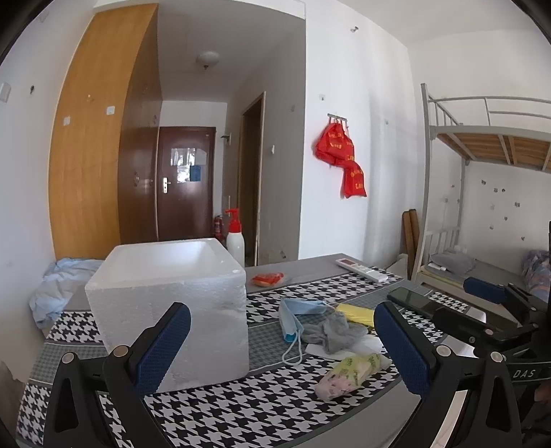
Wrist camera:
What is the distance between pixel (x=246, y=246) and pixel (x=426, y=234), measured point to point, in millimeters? approx. 2296 mm
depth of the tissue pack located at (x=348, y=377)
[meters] approx. 0.216 m
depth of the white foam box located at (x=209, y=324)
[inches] approx. 8.5 in
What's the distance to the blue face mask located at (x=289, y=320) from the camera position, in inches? approx. 14.0 in
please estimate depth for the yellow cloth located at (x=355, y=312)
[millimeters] approx. 384 mm
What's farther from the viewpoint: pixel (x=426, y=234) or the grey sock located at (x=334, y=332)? pixel (x=426, y=234)
